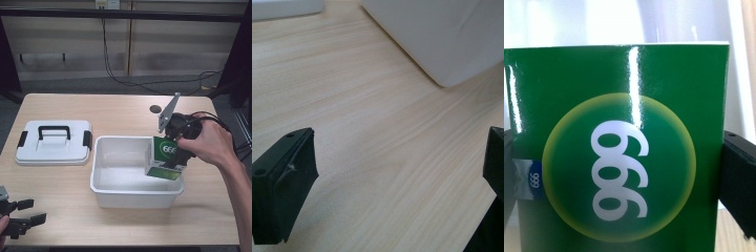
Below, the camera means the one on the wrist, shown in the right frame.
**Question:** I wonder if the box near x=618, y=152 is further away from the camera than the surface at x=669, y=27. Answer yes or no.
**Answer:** no

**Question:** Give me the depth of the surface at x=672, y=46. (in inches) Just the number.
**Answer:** 2.9

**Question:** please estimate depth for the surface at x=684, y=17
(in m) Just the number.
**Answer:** 0.282

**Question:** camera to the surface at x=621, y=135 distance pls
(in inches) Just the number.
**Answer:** 3.0

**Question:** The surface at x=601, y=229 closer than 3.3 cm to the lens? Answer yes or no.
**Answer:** no

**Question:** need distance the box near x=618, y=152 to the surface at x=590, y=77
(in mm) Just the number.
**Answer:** 27

